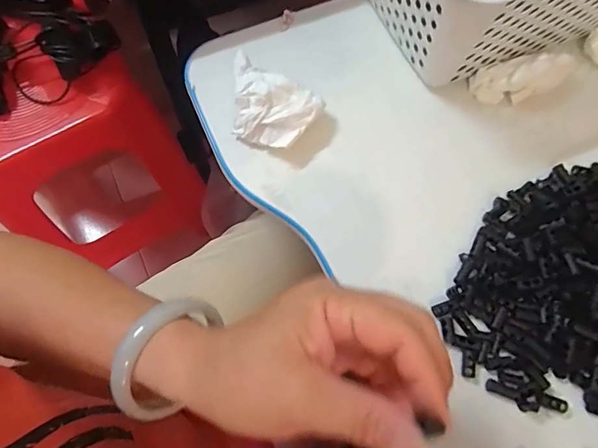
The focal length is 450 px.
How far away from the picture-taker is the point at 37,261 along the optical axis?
290 millimetres

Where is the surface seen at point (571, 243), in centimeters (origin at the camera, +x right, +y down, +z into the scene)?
(20.3, 1.4, 34.0)

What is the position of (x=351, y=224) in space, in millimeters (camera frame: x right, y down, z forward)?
(42, 1, 359)

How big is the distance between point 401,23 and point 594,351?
0.968 ft

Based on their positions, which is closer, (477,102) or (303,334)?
(303,334)

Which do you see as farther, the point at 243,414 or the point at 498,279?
the point at 498,279

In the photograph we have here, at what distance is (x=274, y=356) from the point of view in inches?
7.39

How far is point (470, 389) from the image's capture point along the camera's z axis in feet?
1.027

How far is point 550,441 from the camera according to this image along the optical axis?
1.004 ft

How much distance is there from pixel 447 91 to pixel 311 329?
0.294 meters

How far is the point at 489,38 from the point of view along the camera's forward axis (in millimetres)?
348

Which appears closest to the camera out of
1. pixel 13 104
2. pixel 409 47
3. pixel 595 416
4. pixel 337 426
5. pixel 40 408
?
pixel 337 426

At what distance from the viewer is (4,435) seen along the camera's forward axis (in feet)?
0.718

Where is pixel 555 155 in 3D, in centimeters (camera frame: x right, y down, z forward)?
(21.5, -5.8, 38.2)

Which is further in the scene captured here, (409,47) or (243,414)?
(409,47)

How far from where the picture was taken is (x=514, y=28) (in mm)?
349

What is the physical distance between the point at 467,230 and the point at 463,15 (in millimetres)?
159

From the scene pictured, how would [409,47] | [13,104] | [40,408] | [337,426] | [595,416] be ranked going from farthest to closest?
[13,104]
[409,47]
[595,416]
[40,408]
[337,426]

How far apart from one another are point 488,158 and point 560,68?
0.098m

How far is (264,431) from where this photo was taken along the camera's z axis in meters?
0.181

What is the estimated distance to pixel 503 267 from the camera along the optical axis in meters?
0.335

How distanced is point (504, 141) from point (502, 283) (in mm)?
130

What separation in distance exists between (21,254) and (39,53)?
439 millimetres
